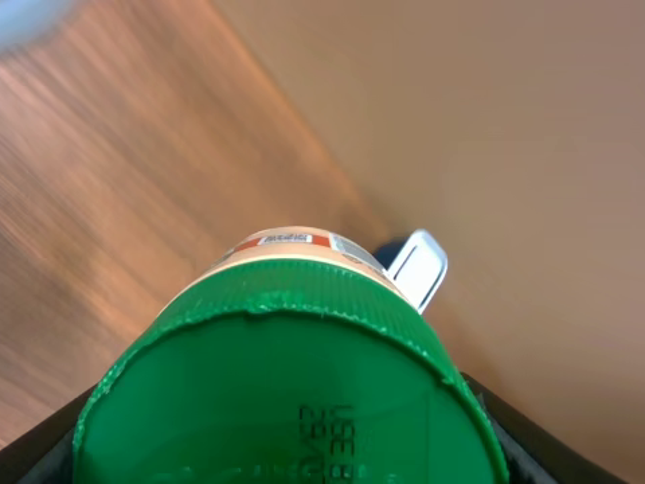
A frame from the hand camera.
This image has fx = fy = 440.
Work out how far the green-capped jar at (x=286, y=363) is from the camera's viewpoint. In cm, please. around 6.4 cm
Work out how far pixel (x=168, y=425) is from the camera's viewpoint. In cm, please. around 6.4 cm
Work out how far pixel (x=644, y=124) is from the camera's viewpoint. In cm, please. around 45.4 cm
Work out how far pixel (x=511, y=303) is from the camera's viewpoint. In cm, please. around 71.2 cm
